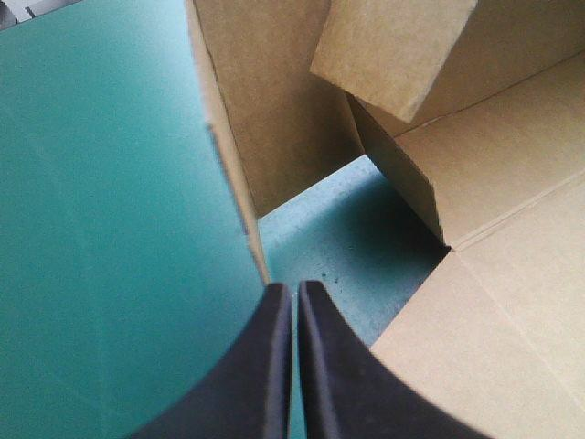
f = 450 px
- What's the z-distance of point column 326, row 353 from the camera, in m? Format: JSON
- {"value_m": 0.082}
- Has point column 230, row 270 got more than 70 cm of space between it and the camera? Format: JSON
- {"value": false}
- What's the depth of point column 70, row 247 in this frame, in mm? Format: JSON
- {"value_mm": 387}
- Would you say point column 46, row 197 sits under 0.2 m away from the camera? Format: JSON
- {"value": false}
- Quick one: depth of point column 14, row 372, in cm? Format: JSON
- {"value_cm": 33.9}
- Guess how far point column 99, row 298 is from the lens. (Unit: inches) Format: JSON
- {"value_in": 14.2}
